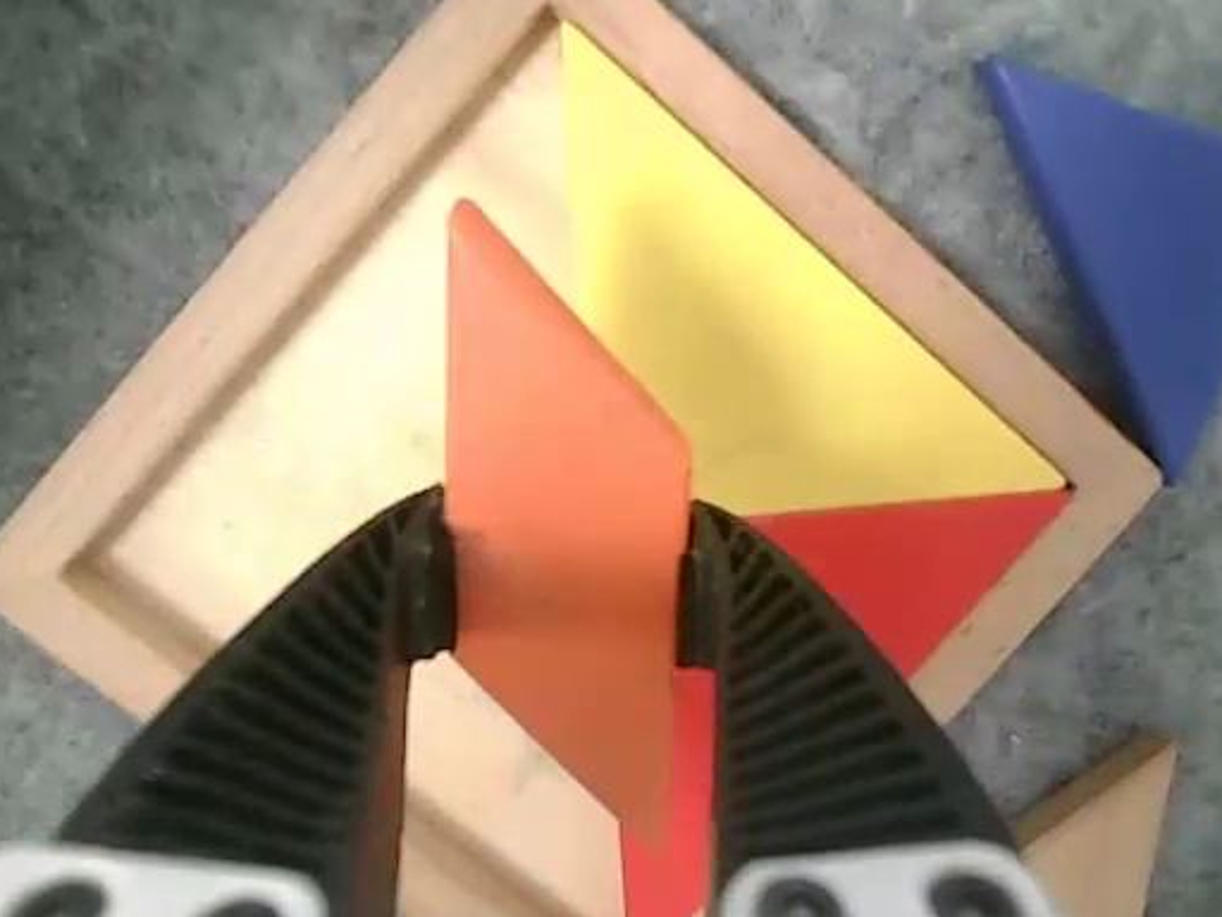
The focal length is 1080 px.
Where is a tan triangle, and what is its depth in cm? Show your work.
Pixel: (1099, 805)
Edge pixels: (1024, 815), (1159, 844)
Apparent size = √((1159 − 1024)² + (844 − 815)²) = 138 px
Physical size ≈ 2.1 cm
Depth = focal length × physical size / apparent size = 1080 × 2.1 / 138 = 16.4 cm
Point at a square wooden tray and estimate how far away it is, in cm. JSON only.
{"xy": [289, 220], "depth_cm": 14.7}
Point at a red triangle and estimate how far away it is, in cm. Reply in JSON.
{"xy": [908, 555], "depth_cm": 15.7}
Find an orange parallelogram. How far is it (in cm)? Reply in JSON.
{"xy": [552, 438], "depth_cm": 12.2}
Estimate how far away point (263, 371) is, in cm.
15.3
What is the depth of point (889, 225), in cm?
15.0
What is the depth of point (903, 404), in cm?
15.4
